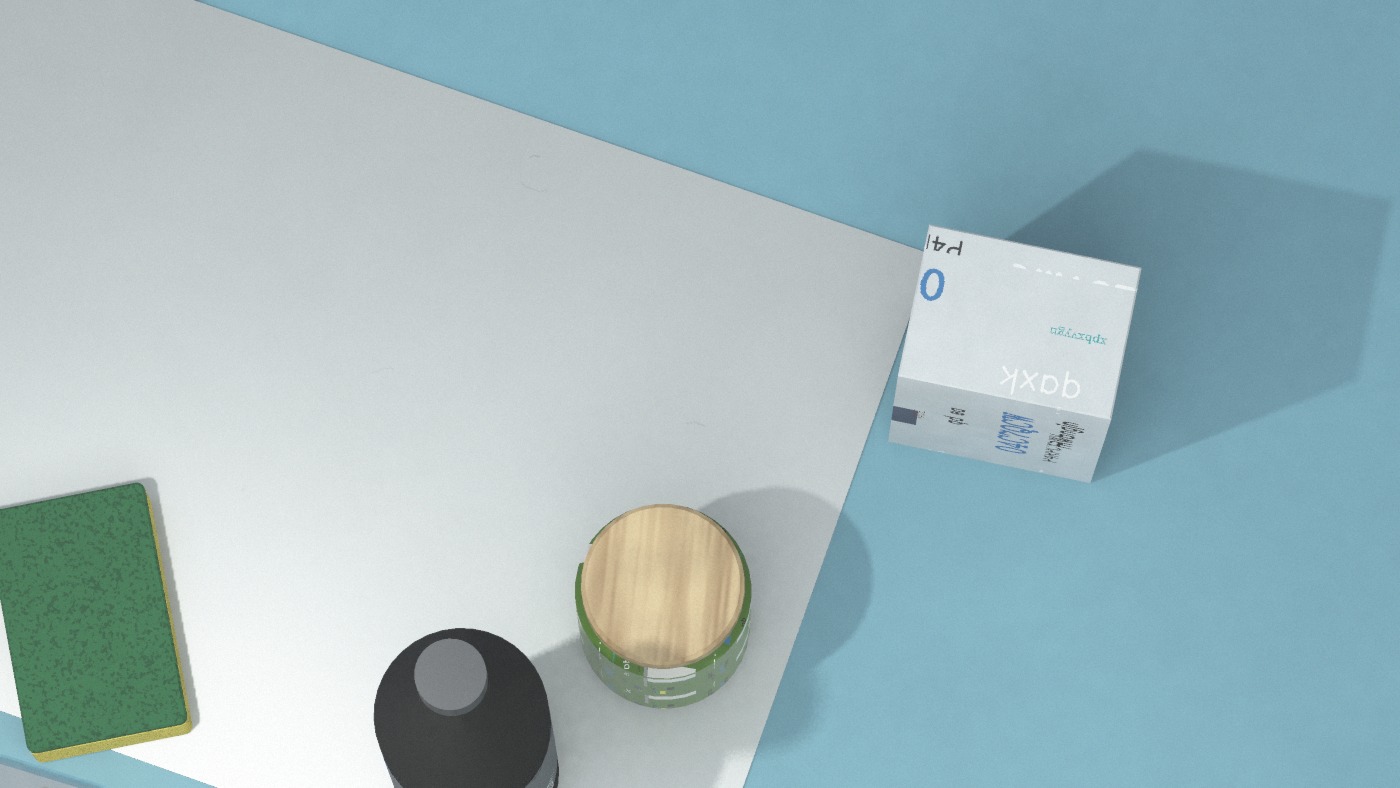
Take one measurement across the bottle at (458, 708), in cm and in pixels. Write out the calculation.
Actual span: about 7.5 cm
Opposite edges: (374, 708), (548, 708)
Span in the image = 548 - 374 = 174 px
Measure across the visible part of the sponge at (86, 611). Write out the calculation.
Actual span: about 11.8 cm
Opposite edges: (65, 496), (111, 748)
Span in the image = sqrt((111 - 65)^2 + (748 - 496)^2) = 256 px
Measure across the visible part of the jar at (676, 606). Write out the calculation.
Actual span: about 7.7 cm
Opposite edges: (576, 606), (750, 606)
Span in the image = 750 - 576 = 174 px
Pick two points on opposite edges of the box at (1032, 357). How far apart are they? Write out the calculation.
Actual span: about 9.6 cm
Opposite edges: (907, 332), (1119, 376)
Span in the image = sqrt((1119 - 907)^2 + (376 - 332)^2) = 217 px
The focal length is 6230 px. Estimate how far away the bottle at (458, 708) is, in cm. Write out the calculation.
Distance = focal length * actual span / span in the image = 6230 * 7.5 / 174 = 268.5 cm
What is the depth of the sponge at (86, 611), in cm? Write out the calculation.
Distance = focal length * actual span / span in the image = 6230 * 11.8 / 256 = 287.2 cm
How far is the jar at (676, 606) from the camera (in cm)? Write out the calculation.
Distance = focal length * actual span / span in the image = 6230 * 7.7 / 174 = 275.7 cm
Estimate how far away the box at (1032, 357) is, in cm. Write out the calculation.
Distance = focal length * actual span / span in the image = 6230 * 9.6 / 217 = 275.6 cm
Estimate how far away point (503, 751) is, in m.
2.669
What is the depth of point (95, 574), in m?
2.860
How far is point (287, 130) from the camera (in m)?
2.939
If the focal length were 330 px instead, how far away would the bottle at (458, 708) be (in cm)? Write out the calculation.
Distance = focal length * actual span / span in the image = 330 * 7.5 / 174 = 14.2 cm
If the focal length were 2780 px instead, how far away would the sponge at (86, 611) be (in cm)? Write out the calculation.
Distance = focal length * actual span / span in the image = 2780 * 11.8 / 256 = 128.1 cm
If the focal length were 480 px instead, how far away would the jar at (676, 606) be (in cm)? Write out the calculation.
Distance = focal length * actual span / span in the image = 480 * 7.7 / 174 = 21.2 cm
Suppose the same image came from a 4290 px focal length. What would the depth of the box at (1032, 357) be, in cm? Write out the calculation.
Distance = focal length * actual span / span in the image = 4290 * 9.6 / 217 = 189.8 cm
